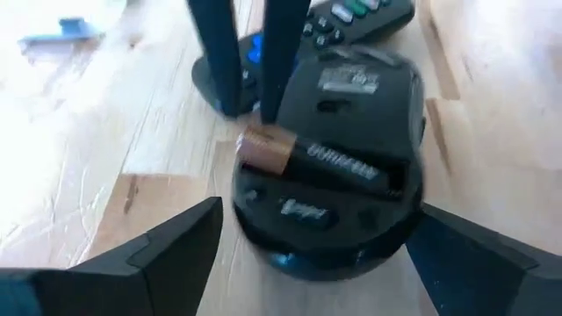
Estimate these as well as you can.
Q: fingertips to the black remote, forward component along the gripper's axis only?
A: Roughly 8.1 cm
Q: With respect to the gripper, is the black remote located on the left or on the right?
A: Right
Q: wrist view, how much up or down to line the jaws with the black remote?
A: 7.4 cm up
